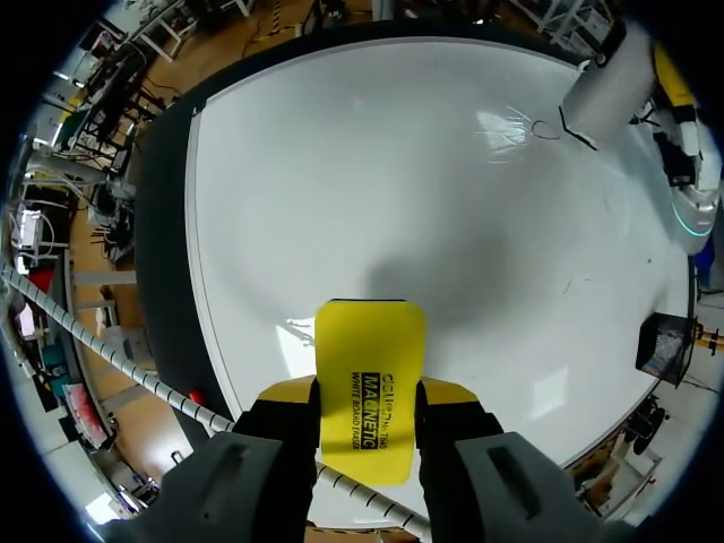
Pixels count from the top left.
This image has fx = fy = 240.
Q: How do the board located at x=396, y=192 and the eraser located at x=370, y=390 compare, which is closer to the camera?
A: The eraser
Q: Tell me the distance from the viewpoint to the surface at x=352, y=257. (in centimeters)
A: ~17.7 cm
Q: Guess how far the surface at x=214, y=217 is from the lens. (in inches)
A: ~7.3 in
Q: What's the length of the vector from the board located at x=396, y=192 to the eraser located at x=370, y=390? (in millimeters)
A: ~141 mm
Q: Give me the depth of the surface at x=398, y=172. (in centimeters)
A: ~17.4 cm
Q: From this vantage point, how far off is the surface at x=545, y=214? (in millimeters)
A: ~165 mm
